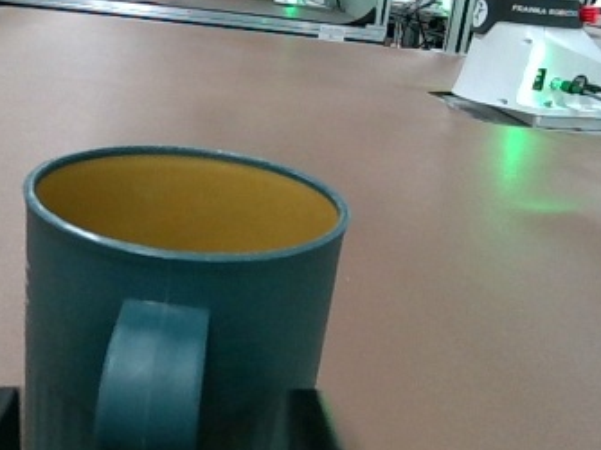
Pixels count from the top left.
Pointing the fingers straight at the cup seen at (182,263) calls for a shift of 7 millimeters right and 44 millimeters up.
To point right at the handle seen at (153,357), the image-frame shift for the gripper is up.
